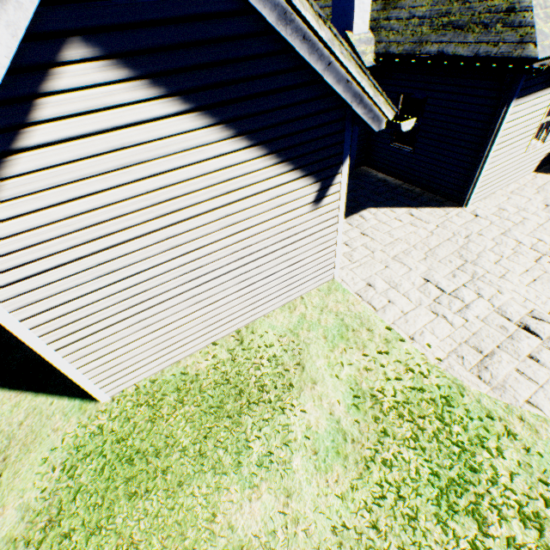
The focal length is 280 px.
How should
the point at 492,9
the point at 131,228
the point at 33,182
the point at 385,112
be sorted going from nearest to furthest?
1. the point at 33,182
2. the point at 131,228
3. the point at 385,112
4. the point at 492,9

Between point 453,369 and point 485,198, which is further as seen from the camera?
point 485,198

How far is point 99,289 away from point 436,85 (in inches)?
363

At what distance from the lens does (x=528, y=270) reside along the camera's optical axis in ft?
19.8

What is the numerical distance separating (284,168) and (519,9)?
22.3 feet

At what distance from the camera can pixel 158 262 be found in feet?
12.6

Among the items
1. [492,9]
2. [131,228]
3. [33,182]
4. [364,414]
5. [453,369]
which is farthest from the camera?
[492,9]

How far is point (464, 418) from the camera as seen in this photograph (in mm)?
4066

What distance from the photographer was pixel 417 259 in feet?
21.7

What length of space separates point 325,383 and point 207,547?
257 cm

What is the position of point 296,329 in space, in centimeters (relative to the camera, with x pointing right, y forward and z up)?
(42, 548, -109)

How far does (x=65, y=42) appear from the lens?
7.47 ft

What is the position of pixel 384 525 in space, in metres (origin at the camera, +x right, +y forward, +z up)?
(1.31, 3.30, -3.01)

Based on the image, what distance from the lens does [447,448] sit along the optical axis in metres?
3.76

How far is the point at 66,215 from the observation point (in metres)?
2.96

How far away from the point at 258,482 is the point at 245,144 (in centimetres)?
451

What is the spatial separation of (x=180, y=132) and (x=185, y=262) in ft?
5.70

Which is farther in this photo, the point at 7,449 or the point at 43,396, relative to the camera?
the point at 43,396

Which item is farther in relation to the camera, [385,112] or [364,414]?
[364,414]

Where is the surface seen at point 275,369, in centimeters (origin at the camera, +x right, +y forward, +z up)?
(1, 490, -169)

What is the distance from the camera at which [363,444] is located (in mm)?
3859

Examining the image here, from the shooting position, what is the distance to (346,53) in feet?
9.66

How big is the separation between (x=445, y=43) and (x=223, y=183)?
7294 mm
